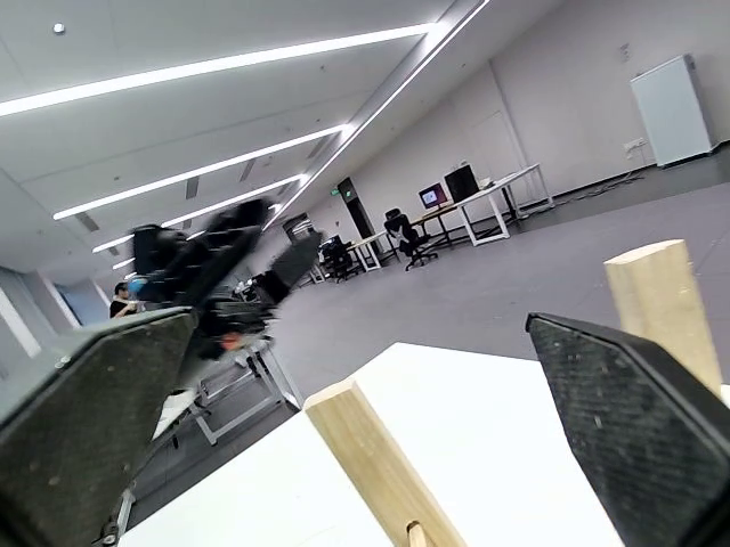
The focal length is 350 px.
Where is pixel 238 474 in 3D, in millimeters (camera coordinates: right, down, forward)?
(-201, 291, 561)

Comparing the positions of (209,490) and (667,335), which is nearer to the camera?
(667,335)

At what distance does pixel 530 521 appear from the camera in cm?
26.0

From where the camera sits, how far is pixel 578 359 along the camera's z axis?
77 millimetres

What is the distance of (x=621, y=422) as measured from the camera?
6.6cm

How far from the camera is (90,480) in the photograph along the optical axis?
0.217 feet

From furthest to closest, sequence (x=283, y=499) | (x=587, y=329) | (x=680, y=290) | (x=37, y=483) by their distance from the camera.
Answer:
(x=283, y=499) → (x=680, y=290) → (x=587, y=329) → (x=37, y=483)

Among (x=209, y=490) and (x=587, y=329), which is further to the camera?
(x=209, y=490)

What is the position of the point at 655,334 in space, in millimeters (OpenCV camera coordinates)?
(131, 18, 156)

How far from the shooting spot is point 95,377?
0.066 meters

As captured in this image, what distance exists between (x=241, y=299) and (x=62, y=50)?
2.572 metres

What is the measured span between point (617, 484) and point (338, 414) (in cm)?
9.6

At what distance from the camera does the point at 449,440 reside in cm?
38.1

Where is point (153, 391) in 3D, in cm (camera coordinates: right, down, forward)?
(-4.9, 2.3, 8.1)

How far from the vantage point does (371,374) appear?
24.76 inches

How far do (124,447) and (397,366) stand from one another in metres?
0.557

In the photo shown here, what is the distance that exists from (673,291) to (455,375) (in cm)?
36.5

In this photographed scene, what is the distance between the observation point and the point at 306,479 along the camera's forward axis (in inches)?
18.18

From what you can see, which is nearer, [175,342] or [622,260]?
[175,342]

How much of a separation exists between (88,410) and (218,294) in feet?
0.573

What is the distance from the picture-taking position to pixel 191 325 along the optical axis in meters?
0.098

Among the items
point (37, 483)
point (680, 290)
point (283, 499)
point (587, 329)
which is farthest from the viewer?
point (283, 499)

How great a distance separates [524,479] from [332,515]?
8.08 inches
